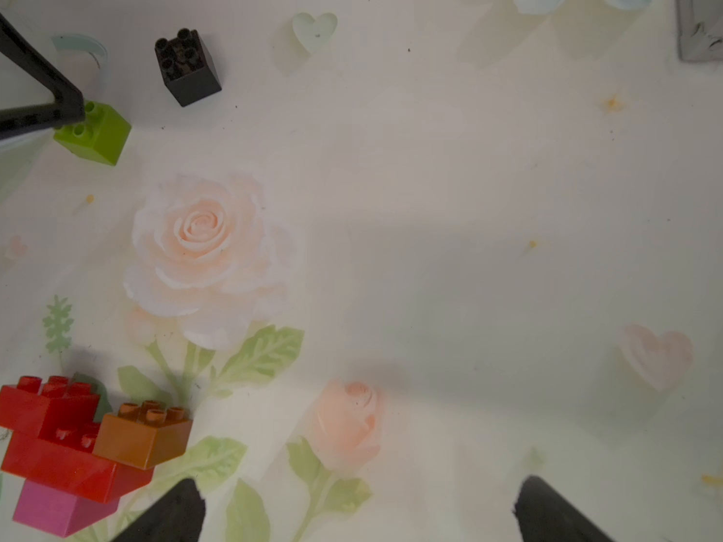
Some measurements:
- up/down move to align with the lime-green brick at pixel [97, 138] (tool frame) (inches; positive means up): 3.3
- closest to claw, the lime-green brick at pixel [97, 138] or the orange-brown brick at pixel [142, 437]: orange-brown brick
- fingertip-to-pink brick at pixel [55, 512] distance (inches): 7.0
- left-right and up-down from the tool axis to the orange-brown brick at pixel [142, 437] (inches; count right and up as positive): [-4.4, -1.8]
